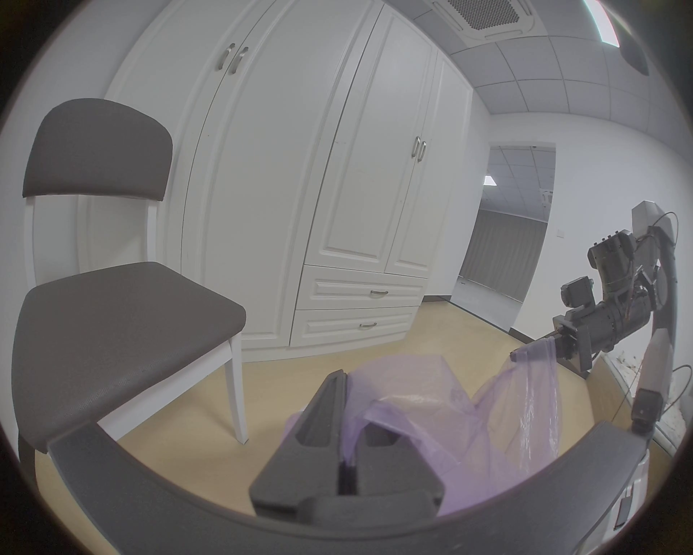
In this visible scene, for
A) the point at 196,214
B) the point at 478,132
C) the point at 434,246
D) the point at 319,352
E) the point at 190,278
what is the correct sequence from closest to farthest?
the point at 196,214 → the point at 190,278 → the point at 319,352 → the point at 434,246 → the point at 478,132

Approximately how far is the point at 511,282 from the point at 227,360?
681.7 cm

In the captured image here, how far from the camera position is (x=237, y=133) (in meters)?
0.401

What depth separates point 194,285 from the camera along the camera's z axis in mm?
310

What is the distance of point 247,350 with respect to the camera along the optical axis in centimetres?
66.9

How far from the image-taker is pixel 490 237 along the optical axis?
517.3cm

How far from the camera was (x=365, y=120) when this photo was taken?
55.9cm

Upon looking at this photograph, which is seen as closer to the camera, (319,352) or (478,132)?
(319,352)

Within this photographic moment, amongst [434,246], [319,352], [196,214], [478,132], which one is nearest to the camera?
[196,214]

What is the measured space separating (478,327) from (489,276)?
4.595 m

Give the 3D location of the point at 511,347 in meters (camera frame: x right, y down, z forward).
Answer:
(1.645, 0.682, 1.404)

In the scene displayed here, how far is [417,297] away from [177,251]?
3.789 ft

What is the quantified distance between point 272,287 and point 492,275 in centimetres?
660.2

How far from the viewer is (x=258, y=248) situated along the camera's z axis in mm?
560

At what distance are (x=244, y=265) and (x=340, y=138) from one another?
52.9 cm

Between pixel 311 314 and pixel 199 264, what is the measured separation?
451 millimetres

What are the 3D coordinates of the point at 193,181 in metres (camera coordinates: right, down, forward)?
(-0.420, -0.267, 0.392)

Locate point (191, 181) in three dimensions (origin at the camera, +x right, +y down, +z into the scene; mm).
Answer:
(-426, -267, 388)

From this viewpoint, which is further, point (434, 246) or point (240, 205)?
point (434, 246)

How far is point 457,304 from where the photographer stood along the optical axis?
2.511 m

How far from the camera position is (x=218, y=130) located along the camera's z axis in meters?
0.371

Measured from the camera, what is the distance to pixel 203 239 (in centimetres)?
46.1

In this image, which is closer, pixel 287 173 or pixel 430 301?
pixel 287 173
